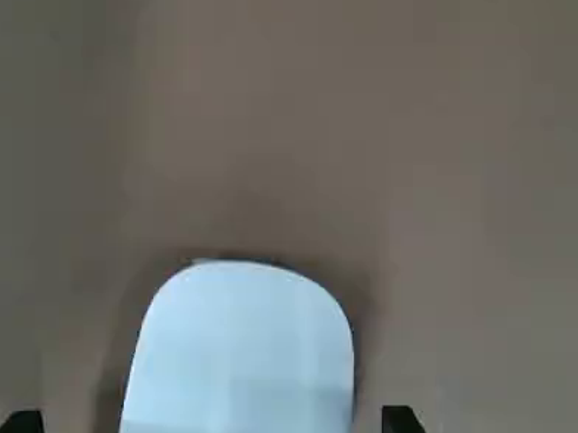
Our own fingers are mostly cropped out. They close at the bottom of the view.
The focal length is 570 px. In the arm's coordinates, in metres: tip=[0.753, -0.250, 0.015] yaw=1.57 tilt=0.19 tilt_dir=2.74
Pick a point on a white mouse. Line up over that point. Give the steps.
White mouse: at (235, 395)
Spot straight below the gripper: (218, 412)
Offset right in the picture ≈ 0.004 m
Offset up in the picture ≈ 0.008 m
Picture right, in the arm's axes = (cos(yaw), sin(yaw)) = (cos(1.57), sin(1.57)) = (0.001, 1.000)
Picture up, in the arm's axes = (-sin(yaw), cos(yaw)) = (-1.000, 0.001)
Move = offset right × picture right + offset up × picture up = 0.004 × (0.001, 1.000) + 0.008 × (-1.000, 0.001) = (-0.008, 0.004) m
Goal = tip + move = (0.753, -0.250) + (-0.008, 0.004) = (0.745, -0.246) m
Length of the move = √((-0.008)² + 0.004²) = 0.009 m
Lined up to begin with (within 0.02 m)? 0.009 < 0.02, so yes
